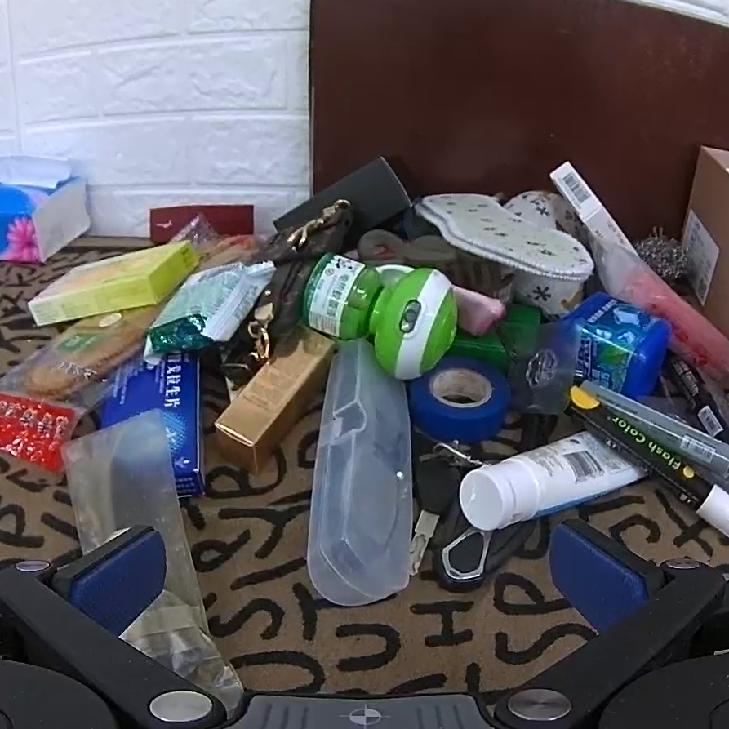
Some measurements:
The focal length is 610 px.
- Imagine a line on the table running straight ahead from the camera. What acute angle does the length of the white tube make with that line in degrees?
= 61
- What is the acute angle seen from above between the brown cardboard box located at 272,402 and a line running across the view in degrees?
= 62
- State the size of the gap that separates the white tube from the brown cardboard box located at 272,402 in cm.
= 9.8
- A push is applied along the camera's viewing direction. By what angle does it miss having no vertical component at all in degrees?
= 35
